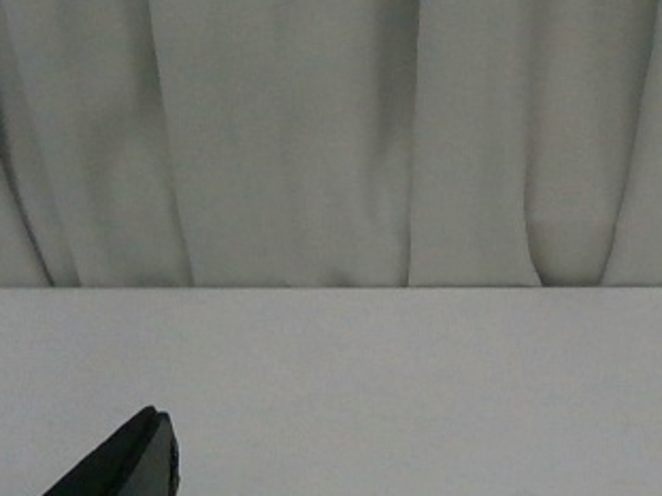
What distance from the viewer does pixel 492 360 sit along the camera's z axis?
0.501 metres

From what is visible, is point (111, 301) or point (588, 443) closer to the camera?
point (588, 443)

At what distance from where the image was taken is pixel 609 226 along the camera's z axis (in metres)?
0.519

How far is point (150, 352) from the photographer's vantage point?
528mm

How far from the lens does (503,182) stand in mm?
493

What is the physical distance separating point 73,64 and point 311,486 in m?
0.264

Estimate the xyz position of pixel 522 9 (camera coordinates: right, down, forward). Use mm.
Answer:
(99, -123, 428)

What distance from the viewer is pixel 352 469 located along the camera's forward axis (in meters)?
0.439

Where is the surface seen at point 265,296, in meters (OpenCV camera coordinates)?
(-0.042, 0.032, 0.566)

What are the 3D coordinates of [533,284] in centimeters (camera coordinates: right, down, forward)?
(13.3, 2.4, 54.9)

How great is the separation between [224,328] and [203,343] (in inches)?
0.69

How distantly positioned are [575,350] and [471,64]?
0.607 ft

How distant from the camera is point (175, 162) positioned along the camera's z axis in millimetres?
511

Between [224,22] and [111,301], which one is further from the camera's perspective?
[111,301]

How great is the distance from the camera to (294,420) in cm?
47.1

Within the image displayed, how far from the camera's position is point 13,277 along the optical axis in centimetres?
58.9

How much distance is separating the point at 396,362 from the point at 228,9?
0.222 m

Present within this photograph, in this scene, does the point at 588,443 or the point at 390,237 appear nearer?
the point at 588,443

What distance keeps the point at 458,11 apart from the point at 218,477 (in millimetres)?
267

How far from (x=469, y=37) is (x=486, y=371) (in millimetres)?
192

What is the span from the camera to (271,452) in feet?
1.487
